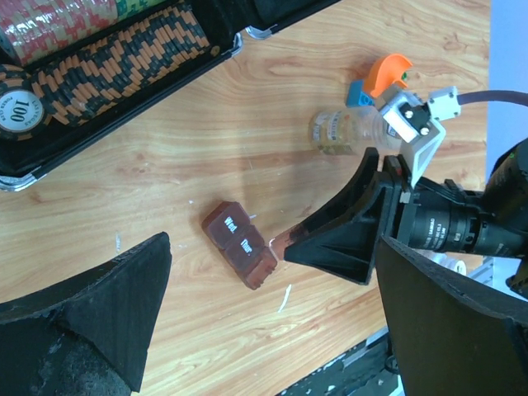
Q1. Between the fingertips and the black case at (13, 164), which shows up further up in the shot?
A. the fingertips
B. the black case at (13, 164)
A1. B. the black case at (13, 164)

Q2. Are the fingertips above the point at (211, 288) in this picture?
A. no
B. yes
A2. B. yes

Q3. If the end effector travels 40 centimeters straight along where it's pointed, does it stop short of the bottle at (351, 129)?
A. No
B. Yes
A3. A. No

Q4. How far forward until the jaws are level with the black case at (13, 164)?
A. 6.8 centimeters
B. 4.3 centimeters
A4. A. 6.8 centimeters

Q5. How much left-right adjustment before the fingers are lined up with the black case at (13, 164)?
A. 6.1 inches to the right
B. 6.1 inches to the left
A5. B. 6.1 inches to the left

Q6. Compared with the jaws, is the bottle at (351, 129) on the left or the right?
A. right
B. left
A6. A. right

